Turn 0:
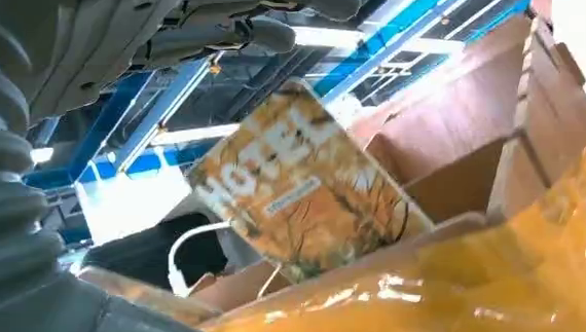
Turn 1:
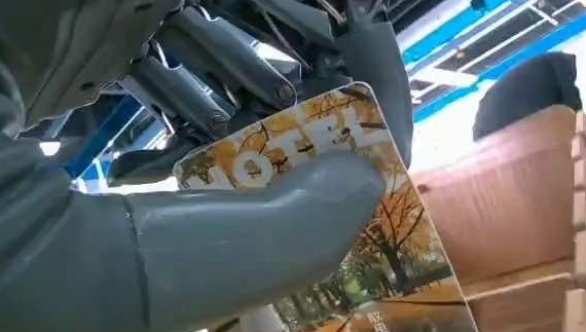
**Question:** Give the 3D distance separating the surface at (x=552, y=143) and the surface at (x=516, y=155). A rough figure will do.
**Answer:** 2 centimetres

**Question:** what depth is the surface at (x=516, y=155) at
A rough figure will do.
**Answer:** 21 centimetres

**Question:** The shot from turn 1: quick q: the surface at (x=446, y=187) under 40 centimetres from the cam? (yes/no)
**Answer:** yes

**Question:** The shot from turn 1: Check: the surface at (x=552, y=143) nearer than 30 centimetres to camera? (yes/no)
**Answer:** yes

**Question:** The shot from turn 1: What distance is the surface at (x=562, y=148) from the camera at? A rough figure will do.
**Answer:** 20 centimetres

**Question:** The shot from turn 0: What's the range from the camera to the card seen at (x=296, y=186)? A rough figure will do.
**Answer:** 11 centimetres

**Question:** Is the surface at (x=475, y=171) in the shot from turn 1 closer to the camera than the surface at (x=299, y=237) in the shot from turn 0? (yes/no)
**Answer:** no

